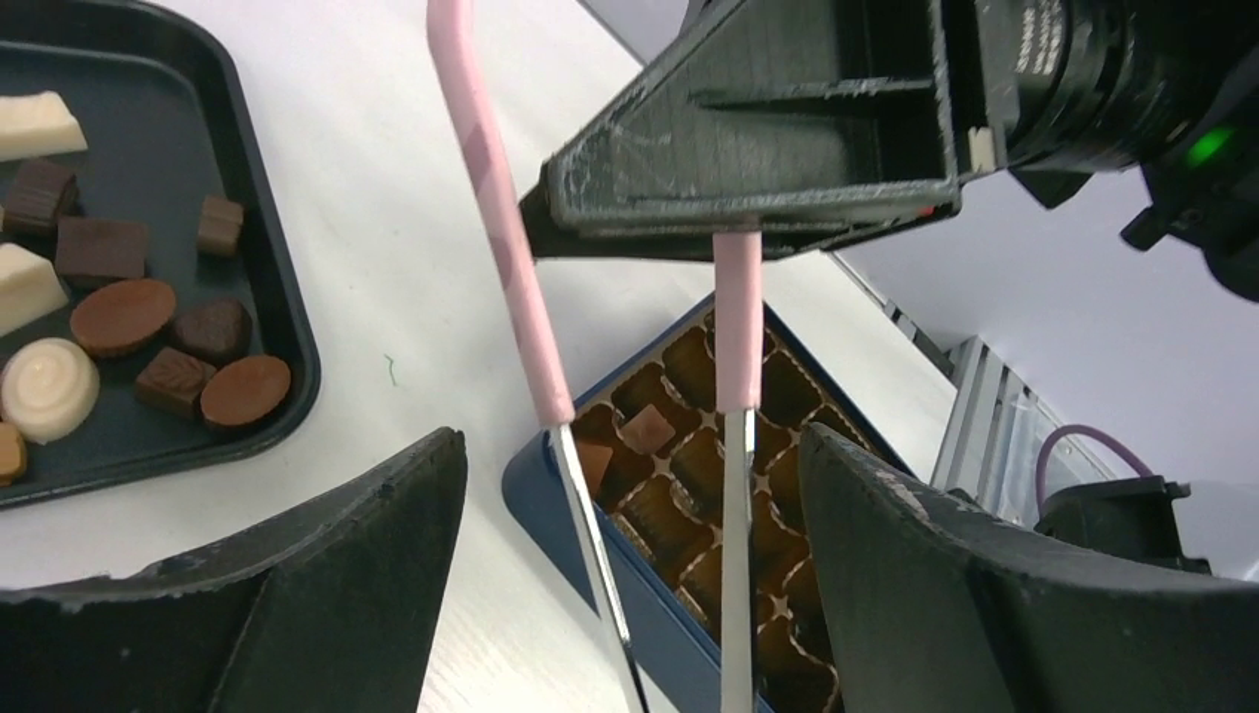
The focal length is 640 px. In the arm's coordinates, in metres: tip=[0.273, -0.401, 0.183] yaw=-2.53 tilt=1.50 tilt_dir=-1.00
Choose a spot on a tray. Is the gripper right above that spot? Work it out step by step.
Tray: at (137, 67)
Spot straight below the gripper: (446, 604)
Offset right in the image ≈ -0.196 m
Offset up in the image ≈ 0.231 m
Image right, in the arm's axes = (cos(yaw), sin(yaw)) = (cos(-2.53), sin(-2.53)) = (-0.819, -0.574)
Image up, in the arm's axes = (-sin(yaw), cos(yaw)) = (0.574, -0.819)
Move = offset right · image right + offset up · image up = -0.196 · (-0.819, -0.574) + 0.231 · (0.574, -0.819) = (0.293, -0.077) m
New position = tip + move = (0.273, -0.401) + (0.293, -0.077) = (0.566, -0.478) m
Length of the move = √(0.293² + (-0.077)²) = 0.303 m
Lined up (within 0.02 m)? 0.303 ≥ 0.02, so no
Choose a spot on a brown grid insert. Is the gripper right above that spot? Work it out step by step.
Brown grid insert: at (658, 496)
Spot straight below the gripper: (446, 604)
Offset right in the image ≈ 0.083 m
Offset up in the image ≈ 0.050 m
Image right, in the arm's axes = (cos(yaw), sin(yaw)) = (cos(-2.53), sin(-2.53)) = (-0.819, -0.574)
Image up, in the arm's axes = (-sin(yaw), cos(yaw)) = (0.574, -0.819)
Move = offset right · image right + offset up · image up = 0.083 · (-0.819, -0.574) + 0.050 · (0.574, -0.819) = (-0.039, -0.089) m
New position = tip + move = (0.273, -0.401) + (-0.039, -0.089) = (0.234, -0.490) m
Length of the move = √((-0.039)² + (-0.089)²) = 0.097 m
Lined up (within 0.02 m)? 0.097 ≥ 0.02, so no
